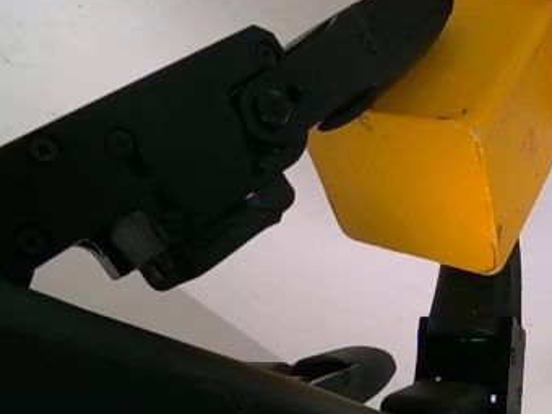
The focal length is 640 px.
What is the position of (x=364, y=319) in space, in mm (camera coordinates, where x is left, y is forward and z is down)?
(-70, 499, 89)

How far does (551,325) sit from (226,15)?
24.2 centimetres

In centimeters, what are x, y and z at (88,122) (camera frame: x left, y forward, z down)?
(2.2, 8.2, -1.0)

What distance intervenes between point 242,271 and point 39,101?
0.664 ft

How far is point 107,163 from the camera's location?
83 mm

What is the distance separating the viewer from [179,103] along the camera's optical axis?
89 millimetres

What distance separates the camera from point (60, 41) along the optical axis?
373mm

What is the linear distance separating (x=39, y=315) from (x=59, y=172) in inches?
0.99

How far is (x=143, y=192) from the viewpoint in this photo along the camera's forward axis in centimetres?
8.5

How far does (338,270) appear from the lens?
0.447 metres

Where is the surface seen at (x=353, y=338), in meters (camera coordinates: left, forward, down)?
(-0.068, 0.549, 0.115)

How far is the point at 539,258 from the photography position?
30.6 centimetres

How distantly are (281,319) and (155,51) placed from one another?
13.15 inches

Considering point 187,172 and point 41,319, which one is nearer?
point 41,319

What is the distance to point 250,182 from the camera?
9.5 cm

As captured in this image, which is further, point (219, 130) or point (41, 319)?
point (219, 130)

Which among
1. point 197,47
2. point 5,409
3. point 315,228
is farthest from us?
point 315,228

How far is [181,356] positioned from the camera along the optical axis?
0.218ft

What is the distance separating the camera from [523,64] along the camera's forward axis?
0.118 m

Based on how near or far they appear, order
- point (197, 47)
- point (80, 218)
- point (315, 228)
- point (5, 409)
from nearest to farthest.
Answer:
point (5, 409), point (80, 218), point (197, 47), point (315, 228)

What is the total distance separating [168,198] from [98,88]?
1.075ft

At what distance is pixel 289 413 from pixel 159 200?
0.033 meters

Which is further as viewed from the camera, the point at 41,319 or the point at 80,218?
the point at 80,218
